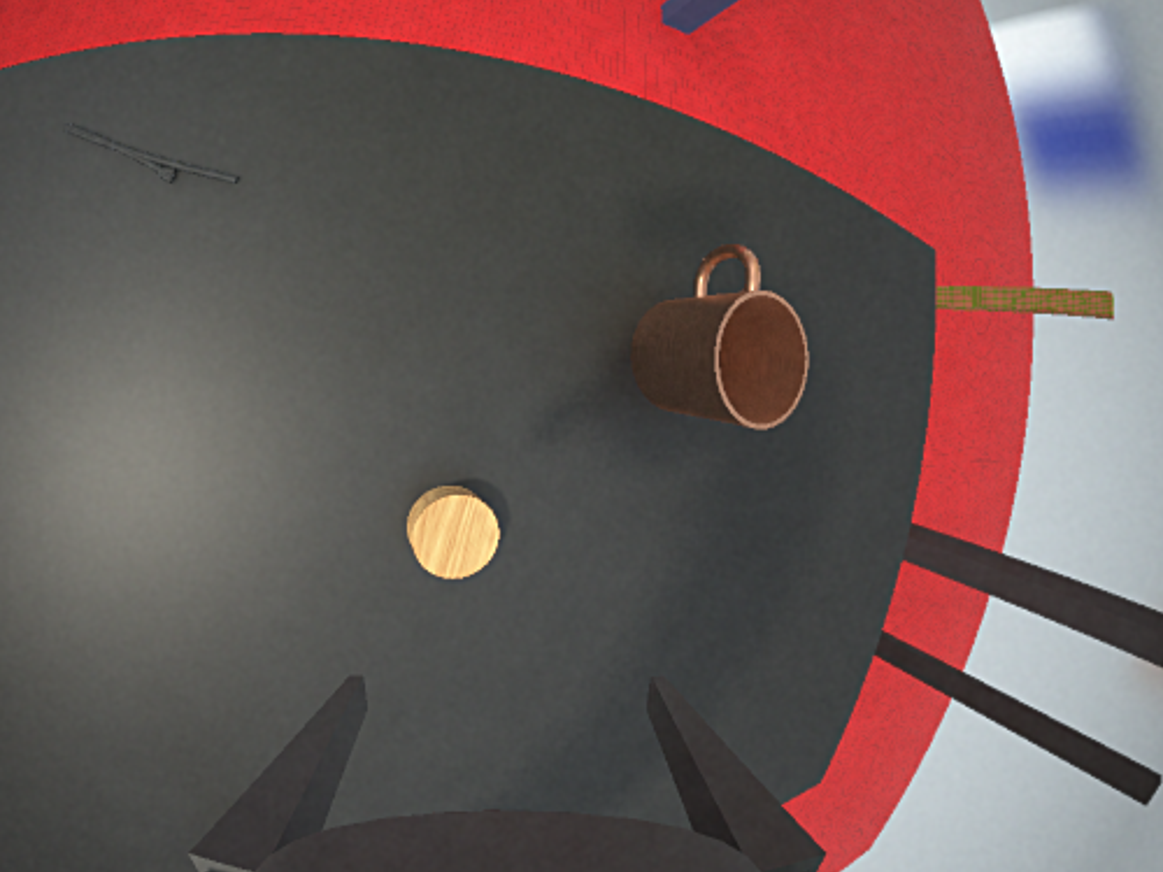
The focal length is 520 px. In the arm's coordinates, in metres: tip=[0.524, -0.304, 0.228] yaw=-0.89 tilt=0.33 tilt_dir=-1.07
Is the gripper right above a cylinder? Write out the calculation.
Cylinder: pixel (452, 531)
Where the gripper would land: (403, 499)
Error right in the picture: about 0.027 m
Error up in the picture: about -0.016 m
Picture right, in the arm's axes = (cos(yaw), sin(yaw)) = (cos(-0.89), sin(-0.89)) = (0.629, -0.777)
Picture up, in the arm's axes = (-sin(yaw), cos(yaw)) = (0.777, 0.629)
Move = error right * picture right + error up * picture up = 0.027 * (0.629, -0.777) + (-0.016) * (0.777, 0.629) = (0.005, -0.031) m
Goal = tip + move = (0.524, -0.304) + (0.005, -0.031) = (0.529, -0.335) m
Distance to move = sqrt(0.005^2 + (-0.031)^2) = 0.031 m
Lined up (within 0.02 m)? 0.031 >= 0.02, so no
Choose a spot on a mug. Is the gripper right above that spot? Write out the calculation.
Mug: pixel (747, 349)
Where the gripper would land: (403, 499)
Error right in the picture: about 0.247 m
Error up in the picture: about 0.102 m
Picture right, in the arm's axes = (cos(yaw), sin(yaw)) = (cos(-0.89), sin(-0.89)) = (0.629, -0.777)
Picture up, in the arm's axes = (-sin(yaw), cos(yaw)) = (0.777, 0.629)
Move = error right * picture right + error up * picture up = 0.247 * (0.629, -0.777) + 0.102 * (0.777, 0.629) = (0.235, -0.128) m
Goal = tip + move = (0.524, -0.304) + (0.235, -0.128) = (0.759, -0.432) m
Distance to move = sqrt(0.235^2 + (-0.128)^2) = 0.268 m
Lined up (within 0.02 m)? 0.268 >= 0.02, so no
